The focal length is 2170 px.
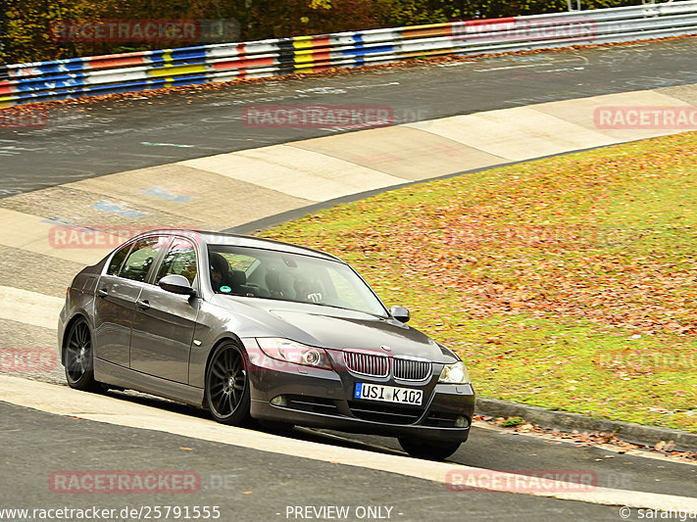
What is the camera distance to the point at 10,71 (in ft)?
182

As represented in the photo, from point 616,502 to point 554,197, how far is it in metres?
29.2

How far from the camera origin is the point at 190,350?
1715 cm

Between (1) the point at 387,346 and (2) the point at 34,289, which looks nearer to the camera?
(1) the point at 387,346

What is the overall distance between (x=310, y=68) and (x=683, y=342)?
42969mm

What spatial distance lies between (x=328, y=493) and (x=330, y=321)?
4668 millimetres

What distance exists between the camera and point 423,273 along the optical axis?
109 ft

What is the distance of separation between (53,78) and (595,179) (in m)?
18.7

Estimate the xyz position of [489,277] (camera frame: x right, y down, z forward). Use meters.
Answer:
(2.10, 0.25, 32.26)

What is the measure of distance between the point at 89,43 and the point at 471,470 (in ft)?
186

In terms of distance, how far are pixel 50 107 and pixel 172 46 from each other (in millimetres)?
13282

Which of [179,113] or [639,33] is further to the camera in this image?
[639,33]

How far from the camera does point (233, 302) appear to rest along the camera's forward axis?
17.1 meters

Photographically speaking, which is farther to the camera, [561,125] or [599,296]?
[561,125]

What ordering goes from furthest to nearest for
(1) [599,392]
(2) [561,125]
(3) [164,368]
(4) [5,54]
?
(4) [5,54] → (2) [561,125] → (1) [599,392] → (3) [164,368]

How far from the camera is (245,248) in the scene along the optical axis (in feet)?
61.5

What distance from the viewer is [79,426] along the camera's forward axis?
14.7 metres

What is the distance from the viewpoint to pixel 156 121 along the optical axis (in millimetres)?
53105

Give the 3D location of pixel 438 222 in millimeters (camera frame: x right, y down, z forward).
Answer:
(1624, -689, 39101)

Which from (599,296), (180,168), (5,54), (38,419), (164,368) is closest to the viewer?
(38,419)

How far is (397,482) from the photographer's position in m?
12.9

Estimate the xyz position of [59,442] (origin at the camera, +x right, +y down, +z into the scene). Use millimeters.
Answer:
(-1831, 1148, 13734)

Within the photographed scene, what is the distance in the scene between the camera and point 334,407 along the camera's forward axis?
51.5 feet
